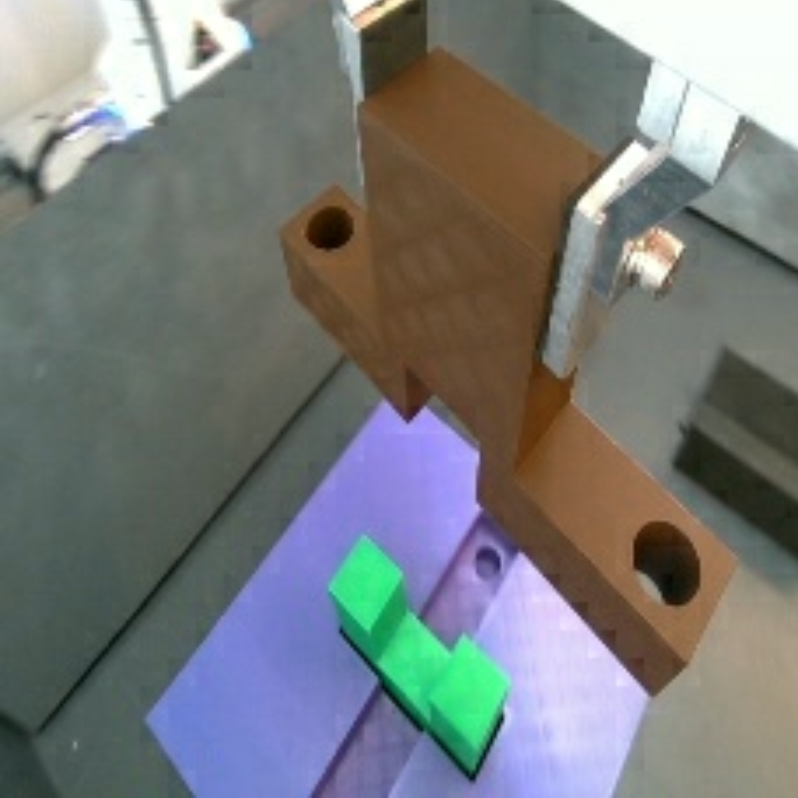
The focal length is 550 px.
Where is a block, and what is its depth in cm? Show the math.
Location: (470, 691)
Endpoints: (446, 747), (488, 662)
Apparent size = sqrt((488 - 446)^2 + (747 - 662)^2) = 95 px
Physical size ≈ 4.7 cm
Distance from the camera = focal length * physical size / apparent size = 550 * 4.7 / 95 = 27.2 cm
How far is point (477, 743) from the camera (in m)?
0.263
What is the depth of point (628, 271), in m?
0.115
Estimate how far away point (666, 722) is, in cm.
36.1
